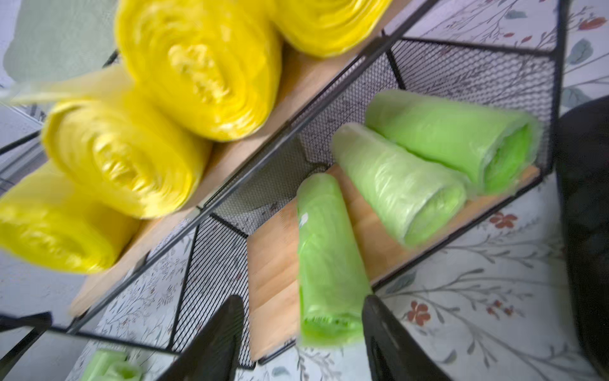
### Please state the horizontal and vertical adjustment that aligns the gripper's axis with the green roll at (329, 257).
2.0 centimetres right and 2.7 centimetres down

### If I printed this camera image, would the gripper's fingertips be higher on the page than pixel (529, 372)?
yes

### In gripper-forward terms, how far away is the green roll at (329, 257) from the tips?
5.7 centimetres

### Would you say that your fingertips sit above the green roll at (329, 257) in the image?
no

